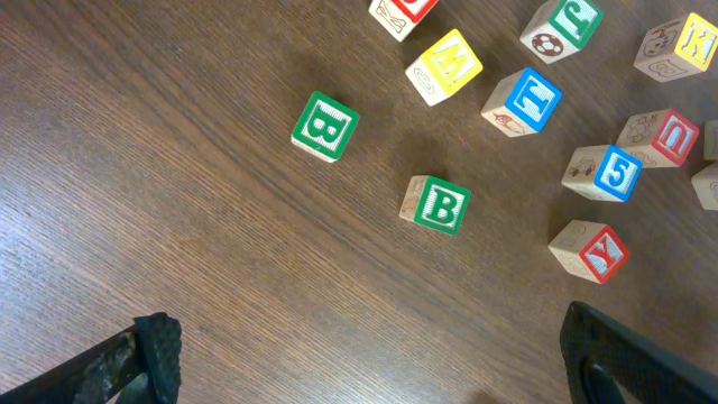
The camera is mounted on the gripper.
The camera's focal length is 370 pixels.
Weighing the blue-lettered cube at <523, 101> against the point at <645, 324> for camera distance, the nearer is the blue-lettered cube at <523, 101>.
Along the camera's viewing axis, the point at <94, 130> is 21.2cm out.
Seen from the camera, the point at <318, 43> lies at a depth of 23.2cm.
The distance from the camera to the point at <509, 211> comes out to 26.2cm.
